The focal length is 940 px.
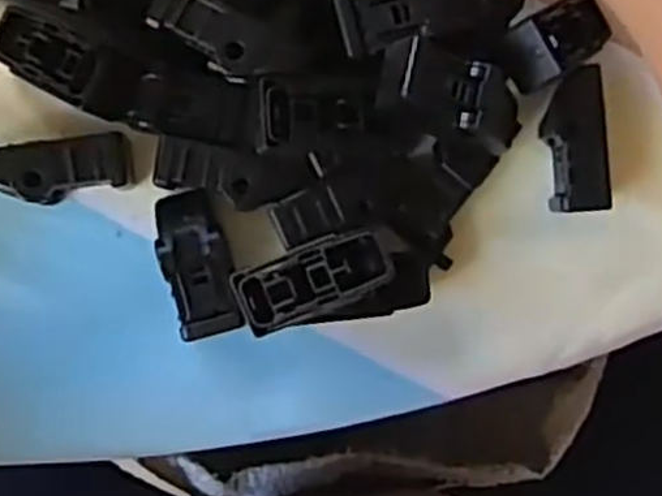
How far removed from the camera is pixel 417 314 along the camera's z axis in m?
0.333

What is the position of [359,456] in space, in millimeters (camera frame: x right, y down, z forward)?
(15, 109, 489)

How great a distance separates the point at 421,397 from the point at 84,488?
13.81 inches

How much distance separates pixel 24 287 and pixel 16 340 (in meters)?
0.018

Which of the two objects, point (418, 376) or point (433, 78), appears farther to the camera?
point (418, 376)

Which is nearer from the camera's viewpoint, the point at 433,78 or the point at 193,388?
the point at 433,78

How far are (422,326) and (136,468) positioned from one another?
22.7 cm

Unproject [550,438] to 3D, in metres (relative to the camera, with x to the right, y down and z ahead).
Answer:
(0.116, 0.101, 0.490)

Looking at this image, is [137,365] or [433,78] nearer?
[433,78]

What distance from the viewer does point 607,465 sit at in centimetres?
58.2

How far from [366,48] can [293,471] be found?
26.4cm

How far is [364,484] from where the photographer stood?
1.694ft

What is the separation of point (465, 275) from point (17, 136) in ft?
0.526

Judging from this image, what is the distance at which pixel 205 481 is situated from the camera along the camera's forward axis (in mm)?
488

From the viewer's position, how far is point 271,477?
0.485 meters

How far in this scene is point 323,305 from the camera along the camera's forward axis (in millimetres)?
297

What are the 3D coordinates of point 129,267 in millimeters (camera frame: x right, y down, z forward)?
(-68, 7, 327)

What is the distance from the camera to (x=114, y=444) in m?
0.325

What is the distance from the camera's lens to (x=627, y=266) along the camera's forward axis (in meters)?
0.332

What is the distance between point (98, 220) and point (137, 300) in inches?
1.18

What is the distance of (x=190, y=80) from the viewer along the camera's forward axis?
30.6cm
